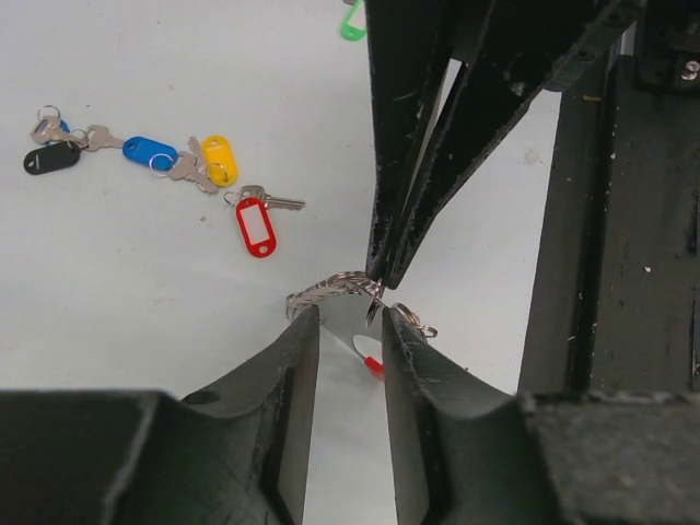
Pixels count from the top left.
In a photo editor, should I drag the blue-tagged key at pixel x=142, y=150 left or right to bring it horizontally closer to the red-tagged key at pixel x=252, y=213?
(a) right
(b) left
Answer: a
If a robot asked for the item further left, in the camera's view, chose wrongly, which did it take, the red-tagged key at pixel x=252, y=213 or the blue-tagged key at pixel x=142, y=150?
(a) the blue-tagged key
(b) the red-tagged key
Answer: b
